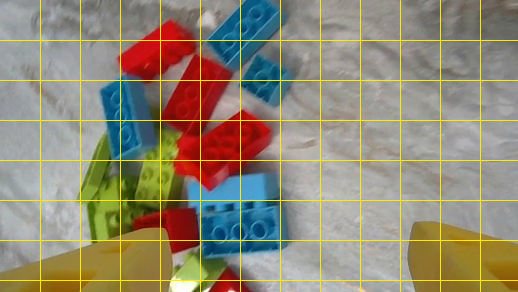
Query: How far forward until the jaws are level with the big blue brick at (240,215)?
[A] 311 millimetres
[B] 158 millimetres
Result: B
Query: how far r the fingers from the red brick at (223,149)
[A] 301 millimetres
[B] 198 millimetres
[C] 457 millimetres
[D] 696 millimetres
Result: B
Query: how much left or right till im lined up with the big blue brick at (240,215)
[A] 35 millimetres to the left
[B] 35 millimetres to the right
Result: A
